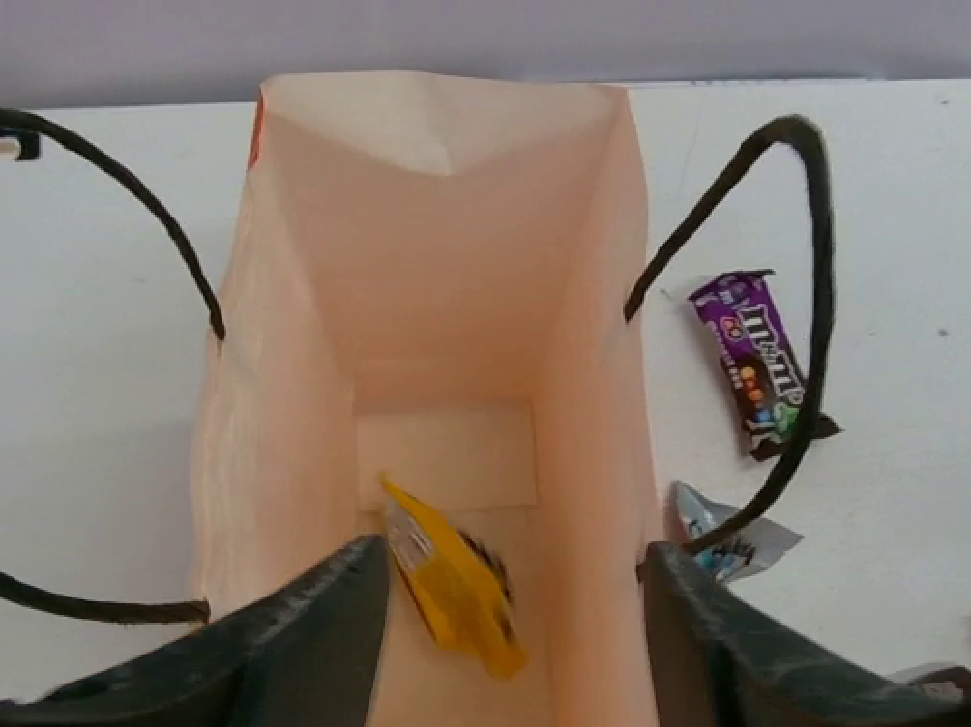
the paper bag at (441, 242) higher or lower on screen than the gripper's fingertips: higher
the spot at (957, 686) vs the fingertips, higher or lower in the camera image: lower
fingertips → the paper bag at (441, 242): 177 millimeters
